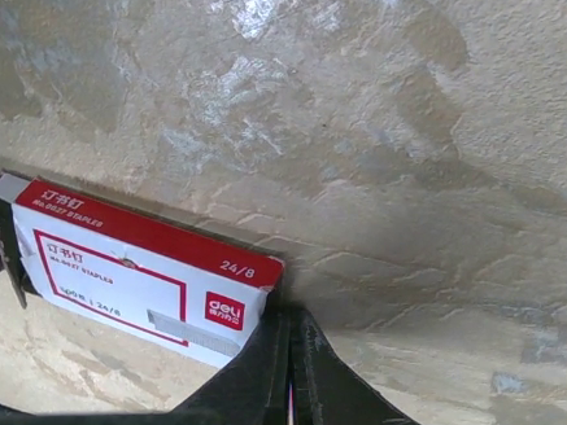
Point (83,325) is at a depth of 7 inches.
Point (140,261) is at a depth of 5 inches.
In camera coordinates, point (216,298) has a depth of 5 inches.
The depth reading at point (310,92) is 4 inches.
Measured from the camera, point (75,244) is 5 inches away.
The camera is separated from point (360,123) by 4 inches.
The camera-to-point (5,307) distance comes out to 8 inches.
